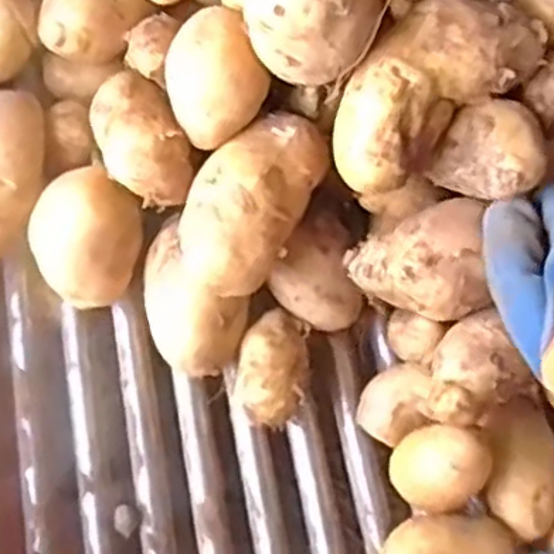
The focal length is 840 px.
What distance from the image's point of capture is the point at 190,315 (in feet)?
1.522

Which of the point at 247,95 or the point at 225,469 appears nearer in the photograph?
the point at 247,95

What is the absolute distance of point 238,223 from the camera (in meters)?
0.440

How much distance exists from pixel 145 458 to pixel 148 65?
0.226 m

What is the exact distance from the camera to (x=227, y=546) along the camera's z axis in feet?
1.610

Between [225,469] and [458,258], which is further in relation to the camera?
[225,469]

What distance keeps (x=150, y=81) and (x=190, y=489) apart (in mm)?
237

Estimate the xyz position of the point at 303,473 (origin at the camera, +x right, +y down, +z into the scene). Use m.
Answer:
(0.015, 0.113, 0.504)

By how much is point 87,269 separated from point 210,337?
0.258 feet

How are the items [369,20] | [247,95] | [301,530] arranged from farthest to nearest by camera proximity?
[301,530] → [247,95] → [369,20]

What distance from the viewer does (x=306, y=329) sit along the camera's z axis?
0.497 meters

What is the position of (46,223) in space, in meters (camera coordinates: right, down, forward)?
(-0.134, -0.031, 0.483)

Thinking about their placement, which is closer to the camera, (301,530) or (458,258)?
(458,258)

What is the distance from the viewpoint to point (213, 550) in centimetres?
48.8

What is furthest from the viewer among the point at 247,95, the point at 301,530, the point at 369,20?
the point at 301,530

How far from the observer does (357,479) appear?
506mm

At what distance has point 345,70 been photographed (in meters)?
0.420

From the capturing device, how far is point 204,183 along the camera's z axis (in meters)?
0.455

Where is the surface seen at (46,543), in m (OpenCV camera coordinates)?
(-0.128, 0.146, 0.479)

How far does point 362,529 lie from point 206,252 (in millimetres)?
184

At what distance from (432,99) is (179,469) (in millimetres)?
253

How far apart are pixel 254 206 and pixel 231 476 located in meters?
0.163

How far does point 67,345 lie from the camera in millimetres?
507
